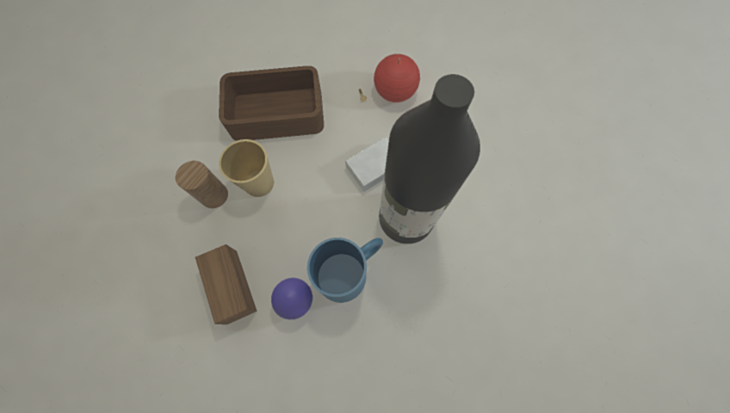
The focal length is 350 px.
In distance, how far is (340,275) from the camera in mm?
519

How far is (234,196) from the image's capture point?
565 mm

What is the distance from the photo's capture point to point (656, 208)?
1.840 feet

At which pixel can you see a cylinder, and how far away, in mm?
(201,184), 486 mm

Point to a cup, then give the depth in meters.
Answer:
(247,166), 0.557 meters

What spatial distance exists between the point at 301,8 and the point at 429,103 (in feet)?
1.817

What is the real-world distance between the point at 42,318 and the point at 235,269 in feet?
0.961

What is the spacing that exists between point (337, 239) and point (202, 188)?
0.212 m

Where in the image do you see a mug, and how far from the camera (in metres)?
(340,268), 0.523 metres

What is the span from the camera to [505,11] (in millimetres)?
700

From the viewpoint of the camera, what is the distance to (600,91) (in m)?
0.636

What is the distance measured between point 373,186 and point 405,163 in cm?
25.4

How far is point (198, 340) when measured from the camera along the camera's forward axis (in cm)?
49.3

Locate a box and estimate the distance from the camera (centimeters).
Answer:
[368, 164], 55.7 centimeters

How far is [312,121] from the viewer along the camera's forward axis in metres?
0.569

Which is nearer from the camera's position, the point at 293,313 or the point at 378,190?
the point at 293,313

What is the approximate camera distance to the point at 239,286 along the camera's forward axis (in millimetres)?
472

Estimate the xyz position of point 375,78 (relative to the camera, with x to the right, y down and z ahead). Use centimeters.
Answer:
(1.8, -21.4, 58.5)

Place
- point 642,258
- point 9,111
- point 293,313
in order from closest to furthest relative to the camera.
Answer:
point 293,313 → point 642,258 → point 9,111

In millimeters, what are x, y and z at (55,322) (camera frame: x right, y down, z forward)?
(-443, 166, 500)

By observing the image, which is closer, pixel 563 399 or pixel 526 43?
pixel 563 399
